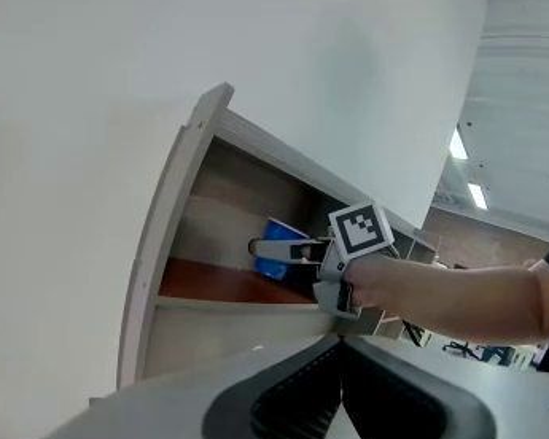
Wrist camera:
As for pixel (443, 23) and pixel (339, 108), the farther away is pixel (443, 23).
Measured from the camera, pixel (379, 34) is 50 cm away.
From the viewpoint of this photo, pixel (521, 134) is 160 cm away.
Pixel (432, 18) appears at a camera distance of 58 cm.
The 3D distance between pixel (432, 18) and pixel (325, 21) comes to 55 cm.
The camera is separated from pixel (325, 21) by 42 cm.
Pixel (214, 156) appears at a camera distance of 41 cm.
